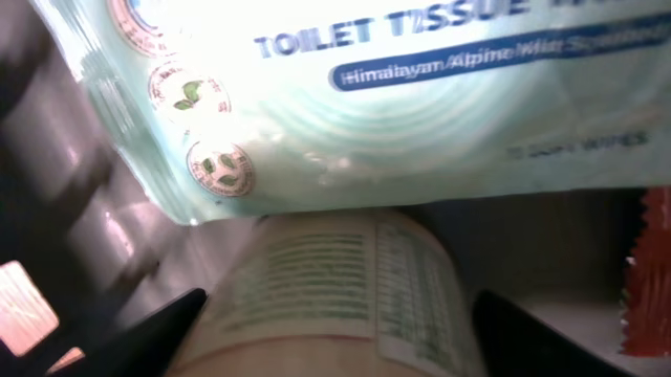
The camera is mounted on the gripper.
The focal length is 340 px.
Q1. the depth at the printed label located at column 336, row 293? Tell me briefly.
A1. About 0.063 m.

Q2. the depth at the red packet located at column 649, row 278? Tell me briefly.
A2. About 0.083 m.

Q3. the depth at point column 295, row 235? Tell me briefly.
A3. About 0.079 m.

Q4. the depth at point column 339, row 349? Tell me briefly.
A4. About 0.054 m.

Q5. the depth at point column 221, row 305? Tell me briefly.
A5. About 0.071 m.

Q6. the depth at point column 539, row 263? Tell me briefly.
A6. About 0.093 m.

